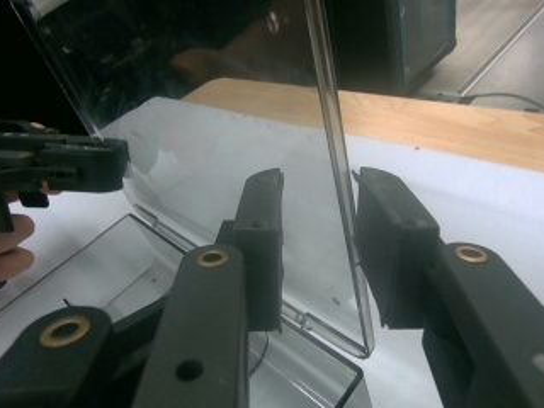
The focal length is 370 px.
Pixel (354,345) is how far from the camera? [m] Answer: about 0.131 m
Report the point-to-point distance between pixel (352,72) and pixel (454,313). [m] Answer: about 1.471 m
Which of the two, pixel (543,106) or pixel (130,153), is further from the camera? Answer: pixel (543,106)
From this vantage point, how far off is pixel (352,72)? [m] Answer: about 1.403 m
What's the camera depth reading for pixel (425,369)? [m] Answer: about 0.160 m
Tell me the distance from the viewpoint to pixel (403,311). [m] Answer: about 0.077 m
